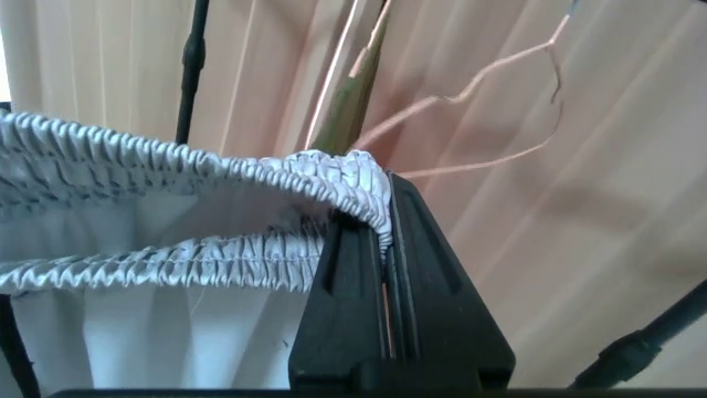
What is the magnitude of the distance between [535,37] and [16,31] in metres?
1.234

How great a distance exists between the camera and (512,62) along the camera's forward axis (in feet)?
1.699

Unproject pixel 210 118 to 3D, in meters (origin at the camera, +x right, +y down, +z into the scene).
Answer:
(-0.315, -0.179, 0.791)

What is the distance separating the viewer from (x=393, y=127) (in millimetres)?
634

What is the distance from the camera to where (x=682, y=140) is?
47.2 centimetres

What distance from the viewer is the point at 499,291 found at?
0.686 meters

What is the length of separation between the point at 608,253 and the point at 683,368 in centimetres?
26.0

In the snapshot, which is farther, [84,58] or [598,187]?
[84,58]

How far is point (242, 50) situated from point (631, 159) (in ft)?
2.180

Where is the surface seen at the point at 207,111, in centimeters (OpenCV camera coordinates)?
(-32.1, -19.6, 78.7)

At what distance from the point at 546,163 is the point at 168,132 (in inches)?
32.31

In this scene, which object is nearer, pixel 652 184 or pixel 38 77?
pixel 652 184

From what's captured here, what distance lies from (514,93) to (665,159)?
0.727 feet

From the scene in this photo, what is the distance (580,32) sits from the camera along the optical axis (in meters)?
0.467

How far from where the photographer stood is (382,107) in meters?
0.625

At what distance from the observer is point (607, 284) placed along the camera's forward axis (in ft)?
1.972

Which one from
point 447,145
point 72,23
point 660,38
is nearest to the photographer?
point 660,38

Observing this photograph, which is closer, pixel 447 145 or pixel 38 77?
pixel 447 145

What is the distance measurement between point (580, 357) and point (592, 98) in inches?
19.64

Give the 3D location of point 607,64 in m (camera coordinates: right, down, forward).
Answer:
(0.339, -0.180, 0.471)

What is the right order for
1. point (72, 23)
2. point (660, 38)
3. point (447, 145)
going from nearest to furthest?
point (660, 38), point (447, 145), point (72, 23)

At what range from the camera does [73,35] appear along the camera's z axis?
0.852 m

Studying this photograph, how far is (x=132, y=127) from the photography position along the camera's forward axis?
90.2 cm
